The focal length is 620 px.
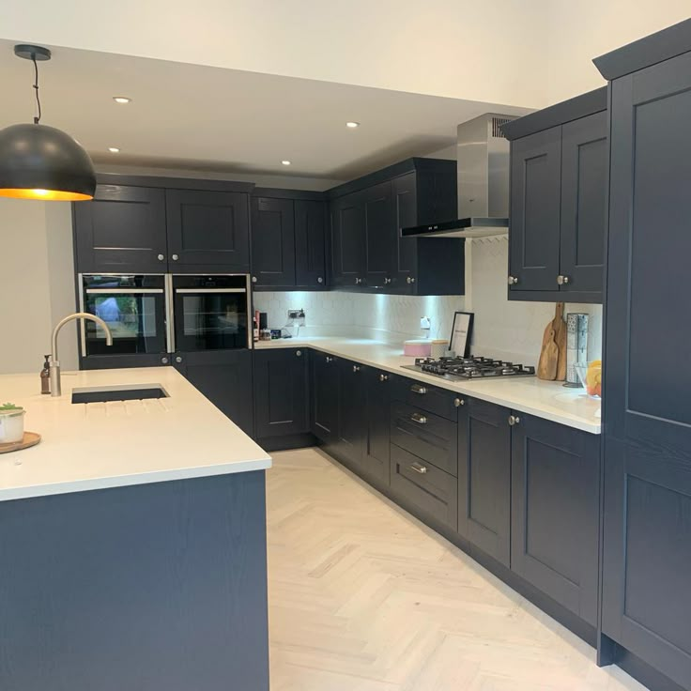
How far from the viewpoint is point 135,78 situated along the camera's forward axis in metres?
2.81

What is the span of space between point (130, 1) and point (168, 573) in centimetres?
223

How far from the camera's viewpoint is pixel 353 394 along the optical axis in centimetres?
439

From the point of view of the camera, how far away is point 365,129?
3.75 m

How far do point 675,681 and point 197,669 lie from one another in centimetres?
150

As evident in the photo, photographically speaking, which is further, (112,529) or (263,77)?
(263,77)

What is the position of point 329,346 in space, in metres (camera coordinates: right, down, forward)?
(-0.13, 0.01, 4.91)

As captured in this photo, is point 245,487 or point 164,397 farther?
point 164,397

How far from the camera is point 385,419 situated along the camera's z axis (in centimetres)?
392

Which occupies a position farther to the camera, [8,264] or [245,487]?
[8,264]

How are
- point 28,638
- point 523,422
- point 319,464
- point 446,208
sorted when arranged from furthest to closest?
point 319,464 > point 446,208 > point 523,422 > point 28,638

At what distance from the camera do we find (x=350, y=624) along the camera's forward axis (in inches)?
102

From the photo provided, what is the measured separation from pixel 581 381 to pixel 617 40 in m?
1.63

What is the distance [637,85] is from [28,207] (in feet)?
14.3

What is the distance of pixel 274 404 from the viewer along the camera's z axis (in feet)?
16.7

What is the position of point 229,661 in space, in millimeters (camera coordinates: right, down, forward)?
(-350, 954, 1861)

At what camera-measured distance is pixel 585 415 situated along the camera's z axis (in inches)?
93.7

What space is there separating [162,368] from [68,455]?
6.66 ft

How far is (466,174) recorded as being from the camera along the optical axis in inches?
140

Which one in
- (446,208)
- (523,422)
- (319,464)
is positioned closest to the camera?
(523,422)

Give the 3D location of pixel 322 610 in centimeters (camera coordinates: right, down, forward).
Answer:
(-10, 116, 270)

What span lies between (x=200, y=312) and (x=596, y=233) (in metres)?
3.13

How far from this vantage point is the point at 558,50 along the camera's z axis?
332cm
